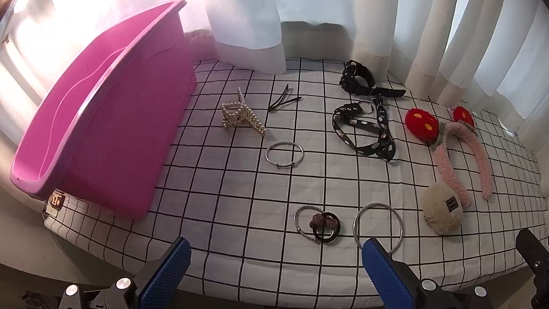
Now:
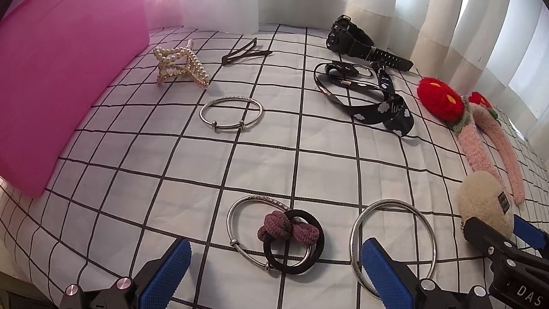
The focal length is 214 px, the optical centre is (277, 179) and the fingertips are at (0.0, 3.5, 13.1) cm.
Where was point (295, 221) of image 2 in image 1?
[326, 217]
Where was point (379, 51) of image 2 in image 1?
[378, 89]
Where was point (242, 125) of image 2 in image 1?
[293, 164]
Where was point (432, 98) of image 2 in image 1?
[414, 127]
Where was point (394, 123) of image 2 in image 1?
[382, 154]
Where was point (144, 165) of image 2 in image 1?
[238, 191]
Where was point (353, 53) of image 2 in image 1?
[359, 92]
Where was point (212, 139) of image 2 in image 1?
[276, 173]
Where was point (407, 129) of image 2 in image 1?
[390, 157]
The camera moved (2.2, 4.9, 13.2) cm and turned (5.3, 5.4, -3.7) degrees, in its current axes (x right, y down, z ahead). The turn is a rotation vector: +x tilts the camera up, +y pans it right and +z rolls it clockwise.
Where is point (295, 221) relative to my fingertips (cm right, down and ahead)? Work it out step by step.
Same point in image 1: (326, 217)
Lens distortion: too large to triangulate
Depth ≈ 11.9 cm
Right of the camera = (x - centre x) * depth / focal length = (295 - 277) * 11.9 / 214 = 1.0 cm
Down from the camera = (y - centre y) * depth / focal length = (221 - 179) * 11.9 / 214 = 2.3 cm
From the fingertips = (right, down, depth) - fingertips = (1.0, 2.3, 11.9) - (0.0, 3.5, 13.1) = (1.0, -1.2, -1.2) cm
Would closing now pinch that exact spot? maybe
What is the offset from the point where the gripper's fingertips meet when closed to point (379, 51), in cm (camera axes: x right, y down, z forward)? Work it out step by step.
Same point in image 1: (378, 89)
Lens distortion: too large to triangulate
Depth ≈ 21.8 cm
Right of the camera ≈ 13.3 cm
Down from the camera ≈ -16.6 cm
From the fingertips = (right, down, depth) - fingertips = (13.3, -16.6, 21.8) - (0.0, 3.5, 13.1) = (13.3, -20.1, 8.7) cm
Would closing now pinch that exact spot? no
